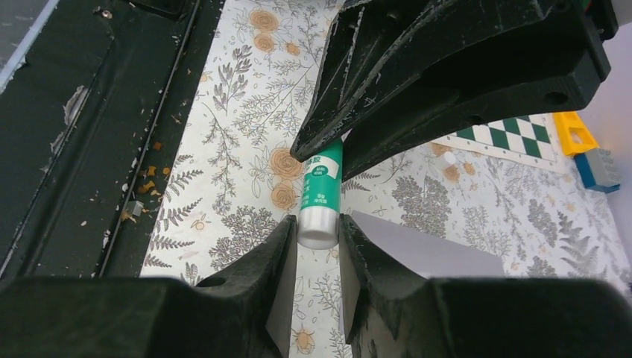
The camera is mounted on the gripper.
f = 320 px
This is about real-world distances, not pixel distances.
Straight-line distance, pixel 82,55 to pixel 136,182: 0.142 m.
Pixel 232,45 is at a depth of 0.403 m.
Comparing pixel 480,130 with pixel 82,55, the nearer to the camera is pixel 82,55.
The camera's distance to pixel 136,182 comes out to 0.314 m.
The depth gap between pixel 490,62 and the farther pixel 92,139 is 0.166 m.
